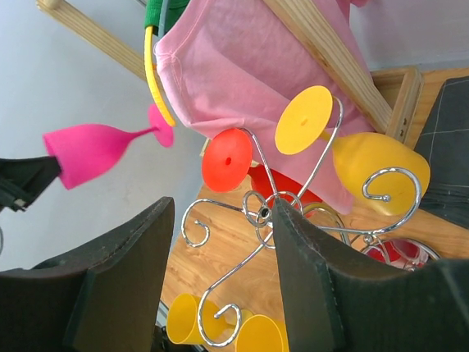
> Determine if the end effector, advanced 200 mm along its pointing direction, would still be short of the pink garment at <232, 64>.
yep
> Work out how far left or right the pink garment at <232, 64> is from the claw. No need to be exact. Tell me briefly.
Maybe 2 mm right.
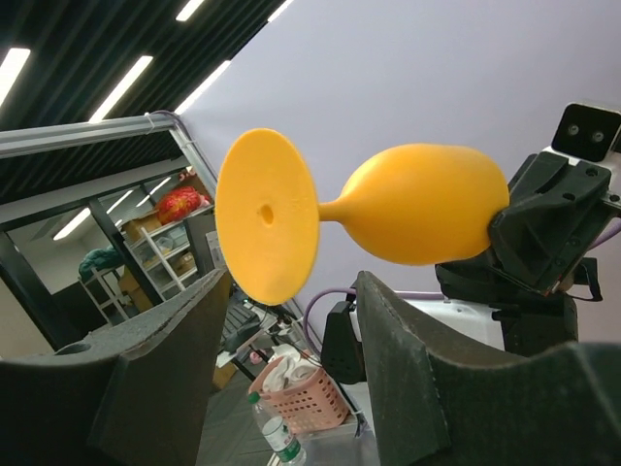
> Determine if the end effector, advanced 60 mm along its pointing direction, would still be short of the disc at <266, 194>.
nope
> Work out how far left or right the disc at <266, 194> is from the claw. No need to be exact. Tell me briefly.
Maybe 10 mm left.
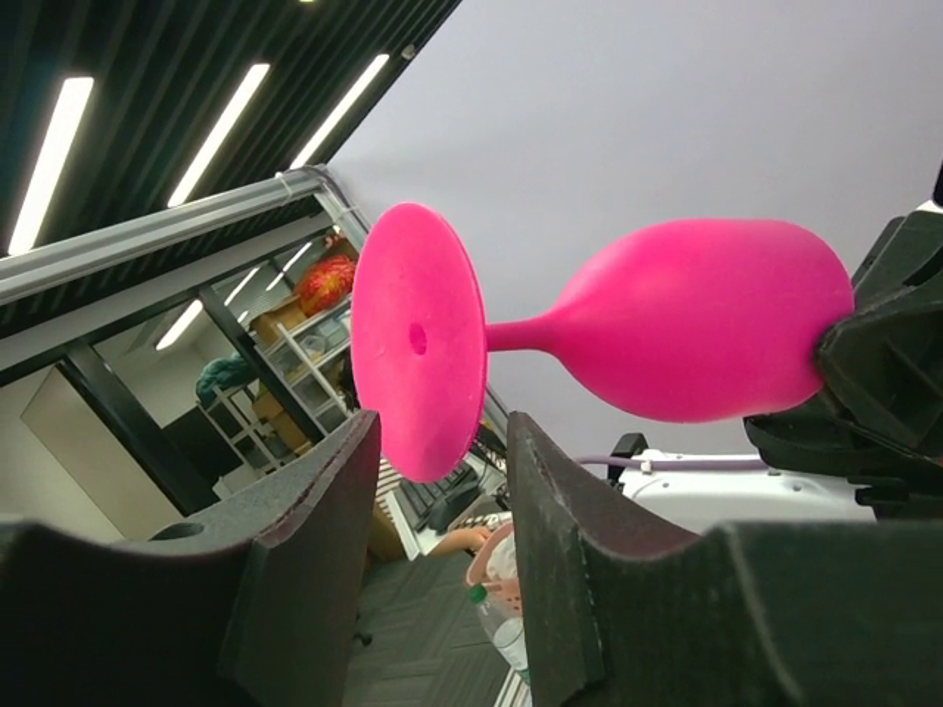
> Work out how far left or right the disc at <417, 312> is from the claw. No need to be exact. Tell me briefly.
Maybe 7 mm left.
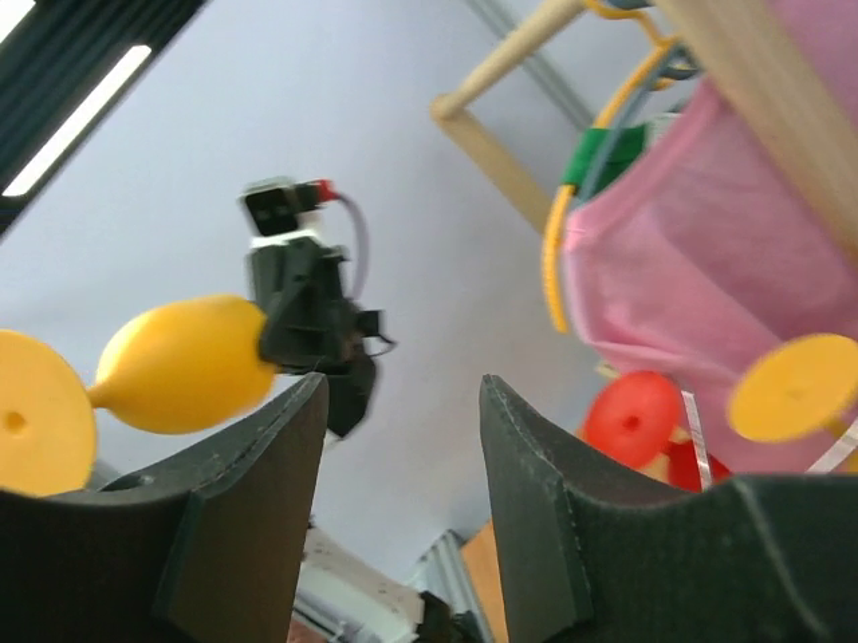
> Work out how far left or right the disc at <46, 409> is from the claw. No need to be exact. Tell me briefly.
Maybe 133 mm left.
